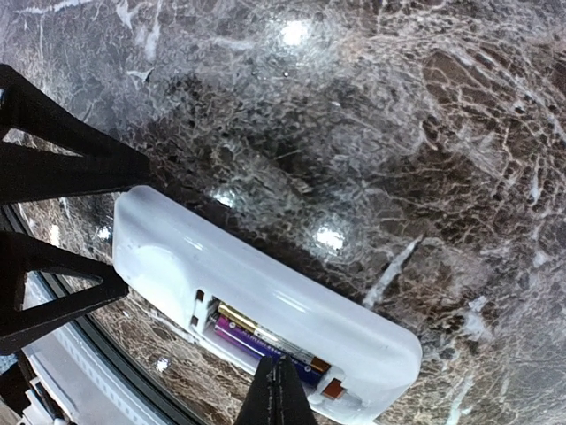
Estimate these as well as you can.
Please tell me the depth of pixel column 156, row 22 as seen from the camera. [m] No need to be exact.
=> Its depth is about 0.10 m.
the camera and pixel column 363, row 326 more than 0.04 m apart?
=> yep
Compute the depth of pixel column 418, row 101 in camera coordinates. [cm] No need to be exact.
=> It's 7 cm away.
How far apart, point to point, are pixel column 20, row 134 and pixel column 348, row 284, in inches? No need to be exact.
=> That's roughly 11 in.
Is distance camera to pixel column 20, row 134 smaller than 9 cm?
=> nope
